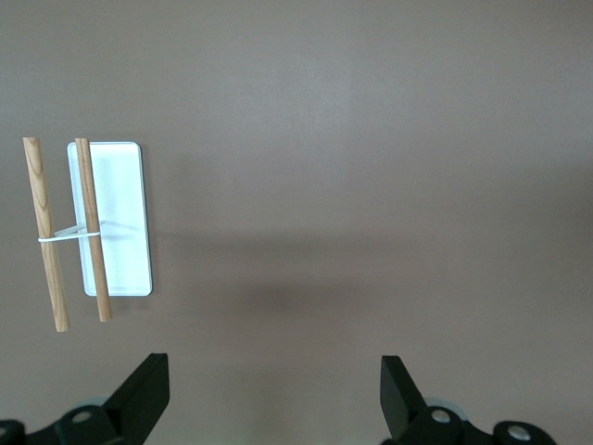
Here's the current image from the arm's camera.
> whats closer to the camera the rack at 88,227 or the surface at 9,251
rack at 88,227
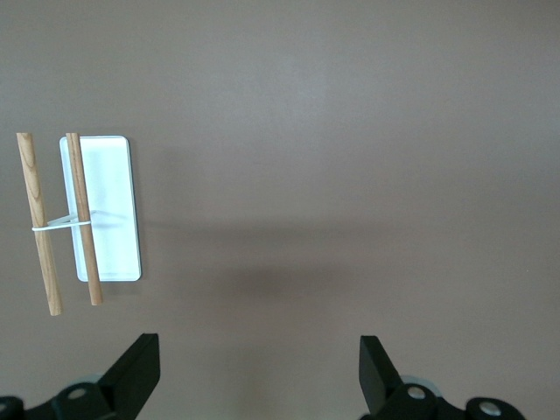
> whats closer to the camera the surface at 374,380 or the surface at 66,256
surface at 374,380
